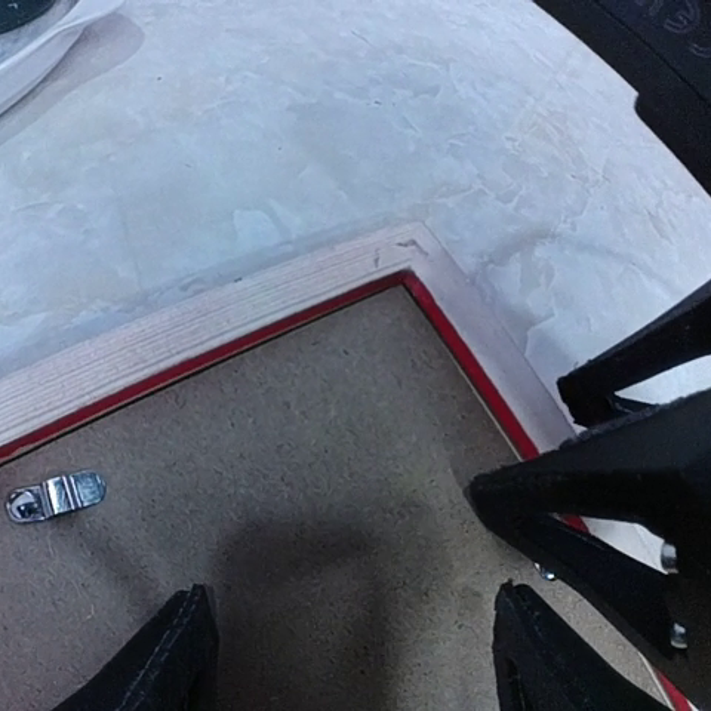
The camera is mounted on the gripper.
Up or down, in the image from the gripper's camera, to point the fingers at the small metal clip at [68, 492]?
Should be up.
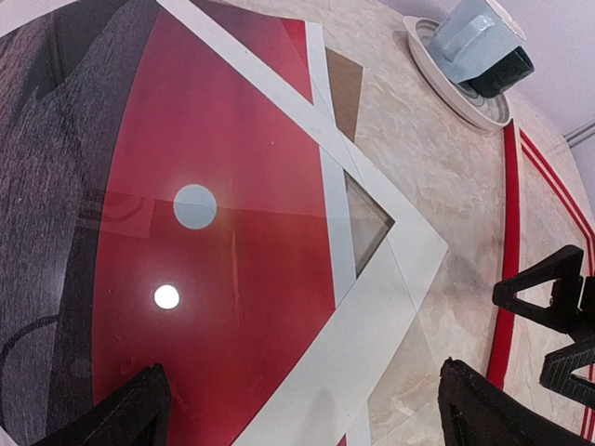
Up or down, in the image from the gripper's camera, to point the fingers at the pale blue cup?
Should be up.
